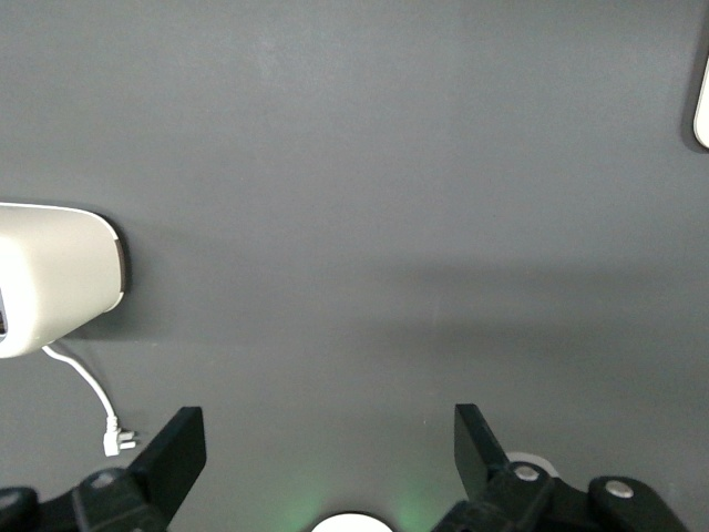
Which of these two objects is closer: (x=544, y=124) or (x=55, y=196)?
(x=544, y=124)

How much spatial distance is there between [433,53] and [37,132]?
480 mm

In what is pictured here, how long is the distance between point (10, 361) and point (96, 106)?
1.262ft

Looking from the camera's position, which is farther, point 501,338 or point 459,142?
point 501,338

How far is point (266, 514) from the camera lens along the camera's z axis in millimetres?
654

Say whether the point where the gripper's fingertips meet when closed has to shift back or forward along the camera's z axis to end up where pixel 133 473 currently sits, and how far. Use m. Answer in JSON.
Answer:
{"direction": "back", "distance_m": 0.049}

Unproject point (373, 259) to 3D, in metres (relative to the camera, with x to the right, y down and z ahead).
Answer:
(0.020, -0.014, 0.538)

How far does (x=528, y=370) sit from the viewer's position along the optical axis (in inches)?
22.31

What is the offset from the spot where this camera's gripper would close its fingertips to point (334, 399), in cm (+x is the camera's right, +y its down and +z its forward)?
(-2.3, 11.6, 43.0)

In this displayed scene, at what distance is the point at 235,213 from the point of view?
53.1 cm

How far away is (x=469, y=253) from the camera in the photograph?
52.9 cm

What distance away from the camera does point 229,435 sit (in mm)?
619

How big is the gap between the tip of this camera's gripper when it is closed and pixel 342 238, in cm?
38.2

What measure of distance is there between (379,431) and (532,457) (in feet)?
0.716

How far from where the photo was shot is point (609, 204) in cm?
50.5

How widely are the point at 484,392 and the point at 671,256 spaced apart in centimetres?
28.5

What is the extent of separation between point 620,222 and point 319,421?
46.7 centimetres

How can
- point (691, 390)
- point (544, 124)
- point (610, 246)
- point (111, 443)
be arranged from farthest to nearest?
point (111, 443) > point (691, 390) > point (610, 246) > point (544, 124)

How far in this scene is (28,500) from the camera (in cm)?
10.0

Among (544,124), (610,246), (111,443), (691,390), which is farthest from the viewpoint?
(111,443)

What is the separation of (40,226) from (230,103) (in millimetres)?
242

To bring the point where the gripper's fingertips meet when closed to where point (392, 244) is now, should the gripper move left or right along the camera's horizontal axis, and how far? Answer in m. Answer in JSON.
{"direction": "right", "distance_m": 0.053}

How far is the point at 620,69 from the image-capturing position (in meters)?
0.466

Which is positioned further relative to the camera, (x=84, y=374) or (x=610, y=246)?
(x=84, y=374)

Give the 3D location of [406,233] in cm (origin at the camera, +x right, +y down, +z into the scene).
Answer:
(5.9, -4.6, 52.6)

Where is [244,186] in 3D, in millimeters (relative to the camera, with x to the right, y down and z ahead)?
(-138, -102, 521)

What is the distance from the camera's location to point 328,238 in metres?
0.534
